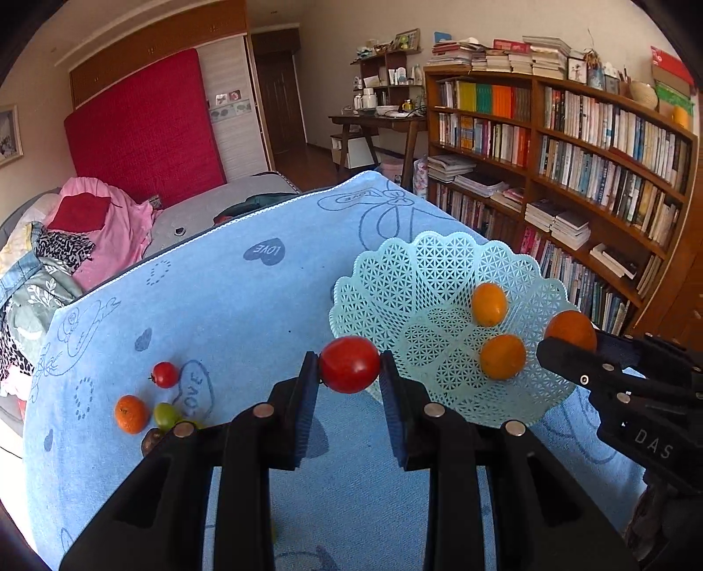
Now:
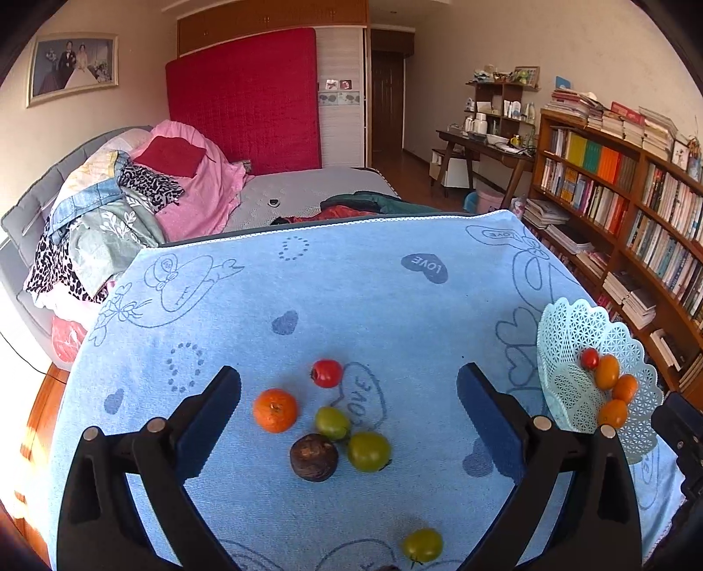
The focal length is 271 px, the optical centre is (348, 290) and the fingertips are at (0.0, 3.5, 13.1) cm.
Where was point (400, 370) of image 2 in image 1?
[229, 357]
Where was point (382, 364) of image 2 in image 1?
[214, 356]
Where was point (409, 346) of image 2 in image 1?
[239, 333]
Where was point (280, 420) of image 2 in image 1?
[129, 420]
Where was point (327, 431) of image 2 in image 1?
[162, 424]
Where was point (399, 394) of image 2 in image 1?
[227, 380]
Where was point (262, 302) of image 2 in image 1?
[129, 328]
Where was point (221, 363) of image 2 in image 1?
[103, 386]
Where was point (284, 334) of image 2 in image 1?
[142, 350]
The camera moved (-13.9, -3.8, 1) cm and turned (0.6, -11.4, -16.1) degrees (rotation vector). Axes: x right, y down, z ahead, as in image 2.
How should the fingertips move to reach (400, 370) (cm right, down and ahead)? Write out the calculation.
Match in image 1: (229, 357)
Lens distortion: too large to triangulate
Depth by eye ≈ 26.2 cm
Right of the camera ≈ 5.2 cm
Down from the camera ≈ 8.1 cm
Offset = (right, down, depth) − fingertips = (5.2, 8.1, 26.2) − (0.0, 3.5, 13.1) = (5.2, 4.6, 13.1) cm
Between the fingers? no
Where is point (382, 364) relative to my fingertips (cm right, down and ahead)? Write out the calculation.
Match in image 1: (214, 356)
Lens distortion: too large to triangulate
Depth by eye ≈ 26.8 cm
Right of the camera ≈ 3.4 cm
Down from the camera ≈ 7.6 cm
Offset = (right, down, depth) − fingertips = (3.4, 7.6, 26.8) − (0.0, 3.5, 13.1) = (3.4, 4.1, 13.7) cm
Between the fingers? no
